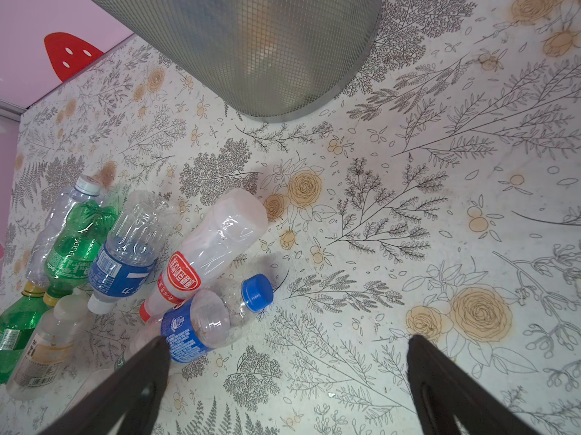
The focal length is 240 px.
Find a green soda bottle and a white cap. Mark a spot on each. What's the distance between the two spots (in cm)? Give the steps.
Green soda bottle: at (90, 221), depth ≈ 35.2 cm
White cap: at (88, 185), depth ≈ 38.2 cm
Gap across the image ≈ 5.9 cm
Depth gap = 38.2 - 35.2 = 3.0 cm
Total distance = √(gap across the image² + depth gap²) = √(5.9² + 3.0²) = 6.6 cm
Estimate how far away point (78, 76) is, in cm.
52.2
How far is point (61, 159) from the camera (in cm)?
50.1
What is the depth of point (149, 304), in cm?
29.7
